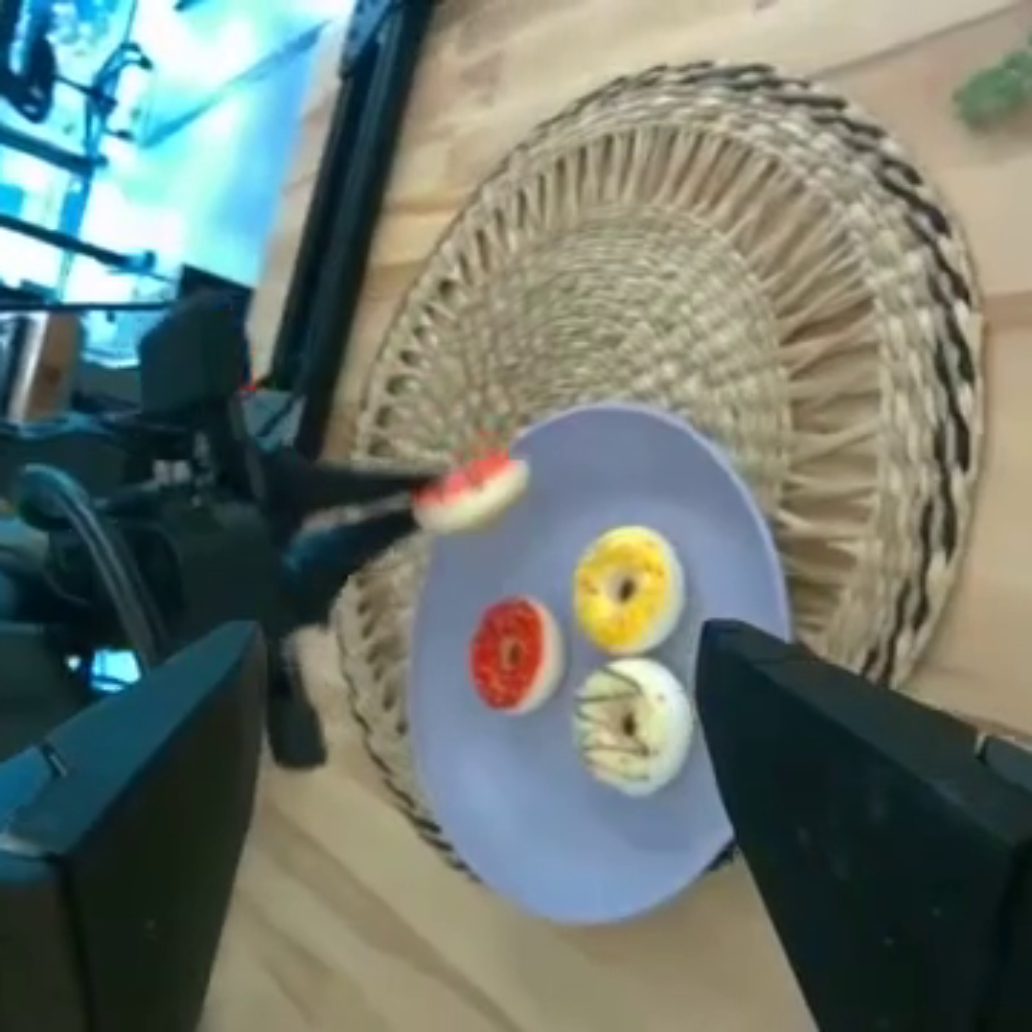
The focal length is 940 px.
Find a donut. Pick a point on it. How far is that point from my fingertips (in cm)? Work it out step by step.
Where the fingertips would meet: at (502, 670), depth ~ 10.9 cm
Donut: at (630, 576), depth ~ 35.6 cm
Ahead = object depth - fingertip depth = 35.6 - 10.9 = 24.7 cm
Right of the fingertips ~ 7.3 cm
Down from the fingertips ~ 0.6 cm
Straight-line distance = sqrt(ahead**2 + right**2 + down**2) = sqrt(24.7**2 + 7.3**2 + 0.6**2) = 25.8 cm
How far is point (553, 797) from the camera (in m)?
0.38
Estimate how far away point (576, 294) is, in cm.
44.5
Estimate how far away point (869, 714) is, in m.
0.08
